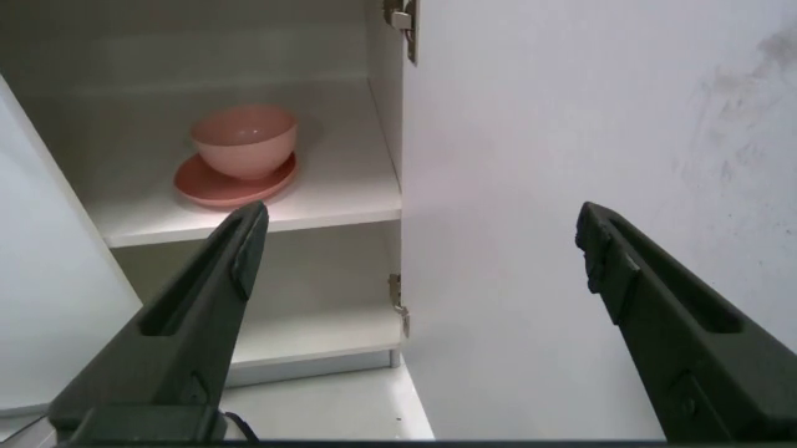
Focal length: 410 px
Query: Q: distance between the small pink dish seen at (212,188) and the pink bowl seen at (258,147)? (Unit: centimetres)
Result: Straight line: 8.6 centimetres.
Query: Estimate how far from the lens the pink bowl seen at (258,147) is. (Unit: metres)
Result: 0.494 metres.
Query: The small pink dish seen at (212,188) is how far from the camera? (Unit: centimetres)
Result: I'd say 51.7 centimetres.
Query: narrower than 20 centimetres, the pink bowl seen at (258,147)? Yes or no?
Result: Yes
